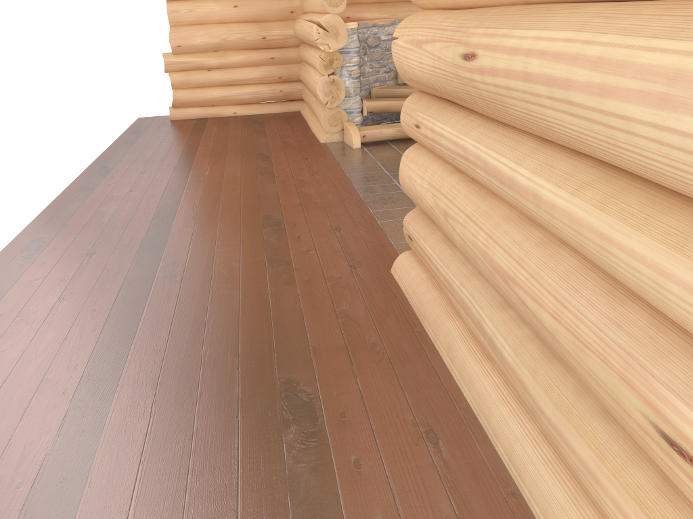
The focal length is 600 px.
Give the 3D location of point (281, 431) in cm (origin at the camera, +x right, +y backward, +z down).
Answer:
(-28, -256, 73)

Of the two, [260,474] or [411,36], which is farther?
[411,36]

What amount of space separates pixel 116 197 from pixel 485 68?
4.86 m

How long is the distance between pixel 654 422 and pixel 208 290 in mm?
2991

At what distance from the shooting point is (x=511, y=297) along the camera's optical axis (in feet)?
7.20

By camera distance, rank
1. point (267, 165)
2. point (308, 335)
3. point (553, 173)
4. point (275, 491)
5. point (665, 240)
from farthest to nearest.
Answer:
point (267, 165) → point (308, 335) → point (275, 491) → point (553, 173) → point (665, 240)

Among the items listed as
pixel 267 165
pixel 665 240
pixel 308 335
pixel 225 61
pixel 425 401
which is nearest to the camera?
pixel 665 240

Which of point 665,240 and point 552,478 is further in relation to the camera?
point 552,478

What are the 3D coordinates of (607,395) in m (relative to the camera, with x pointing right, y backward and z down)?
(0.71, -1.63, 0.37)

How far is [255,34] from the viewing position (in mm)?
10299

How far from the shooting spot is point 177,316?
360 centimetres

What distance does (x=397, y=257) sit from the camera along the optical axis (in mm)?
4289

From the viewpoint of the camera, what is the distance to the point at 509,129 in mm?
2385

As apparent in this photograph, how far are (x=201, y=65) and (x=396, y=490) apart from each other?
9.62 meters

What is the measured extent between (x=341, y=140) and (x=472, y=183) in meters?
5.60

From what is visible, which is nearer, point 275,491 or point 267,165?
point 275,491

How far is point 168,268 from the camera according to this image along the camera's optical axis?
170 inches

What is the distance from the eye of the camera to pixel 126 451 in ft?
8.18

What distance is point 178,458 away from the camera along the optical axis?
7.99 feet

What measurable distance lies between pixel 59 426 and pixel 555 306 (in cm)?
217

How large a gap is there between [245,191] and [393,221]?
183cm

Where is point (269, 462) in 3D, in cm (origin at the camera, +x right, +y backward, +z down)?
(-31, -239, 81)

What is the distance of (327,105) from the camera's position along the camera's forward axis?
7910 millimetres
